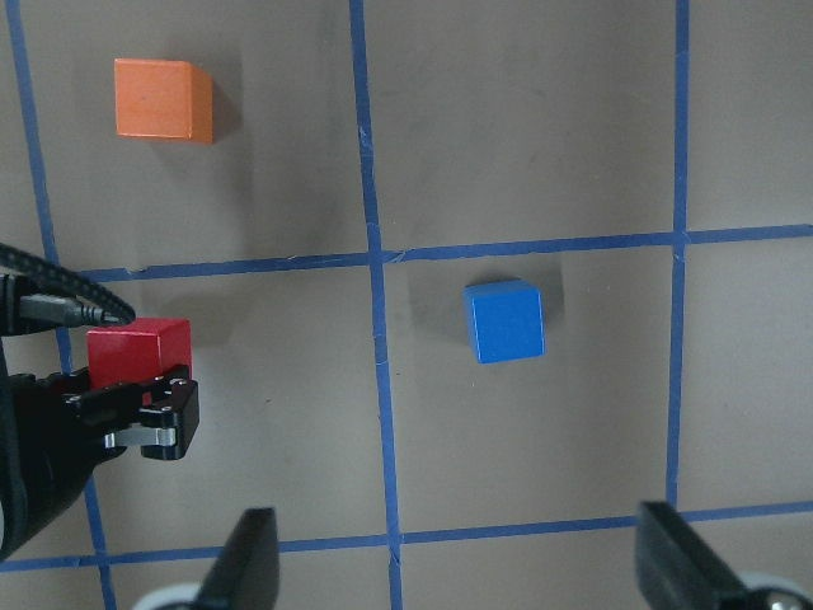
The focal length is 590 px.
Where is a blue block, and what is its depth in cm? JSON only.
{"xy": [506, 322], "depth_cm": 41.4}
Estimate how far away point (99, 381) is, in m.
0.36
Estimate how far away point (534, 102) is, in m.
0.44
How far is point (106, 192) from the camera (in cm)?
43.8
